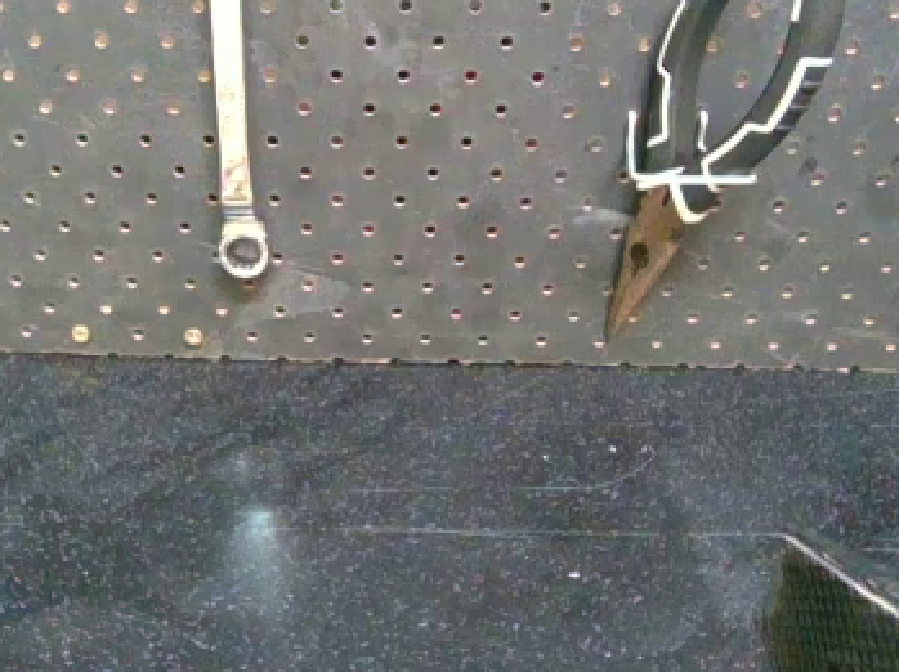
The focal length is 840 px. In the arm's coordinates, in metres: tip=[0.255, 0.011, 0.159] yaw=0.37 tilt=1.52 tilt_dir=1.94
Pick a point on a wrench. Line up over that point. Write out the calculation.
Wrench: pixel (225, 52)
Spot straight below the gripper: below the image
Error right in the image ≈ -0.061 m
Error up in the image ≈ 0.247 m
Image right, in the arm's axes = (cos(yaw), sin(yaw)) = (cos(0.37), sin(0.37)) = (0.932, 0.362)
Image up, in the arm's axes = (-sin(yaw), cos(yaw)) = (-0.362, 0.932)
Move = error right × image right + error up × image up = -0.061 × (0.932, 0.362) + 0.247 × (-0.362, 0.932) = (-0.146, 0.208) m
New position = tip + move = (0.255, 0.011) + (-0.146, 0.208) = (0.109, 0.219) m
Length of the move = √((-0.146)² + 0.208²) = 0.254 m
Already lined up (within 0.02 m)? 0.254 ≥ 0.02, so no
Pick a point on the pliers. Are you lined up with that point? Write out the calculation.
Pliers: pixel (673, 99)
Spot straight below the gripper: below the image
Error right in the image ≈ 0.111 m
Error up in the image ≈ 0.255 m
Image right, in the arm's axes = (cos(yaw), sin(yaw)) = (cos(0.37), sin(0.37)) = (0.932, 0.362)
Image up, in the arm's axes = (-sin(yaw), cos(yaw)) = (-0.362, 0.932)
Move = error right × image right + error up × image up = 0.111 × (0.932, 0.362) + 0.255 × (-0.362, 0.932) = (0.011, 0.278) m
New position = tip + move = (0.255, 0.011) + (0.011, 0.278) = (0.266, 0.289) m
Length of the move = √(0.011² + 0.278²) = 0.278 m
Lined up (within 0.02 m)? 0.278 ≥ 0.02, so no
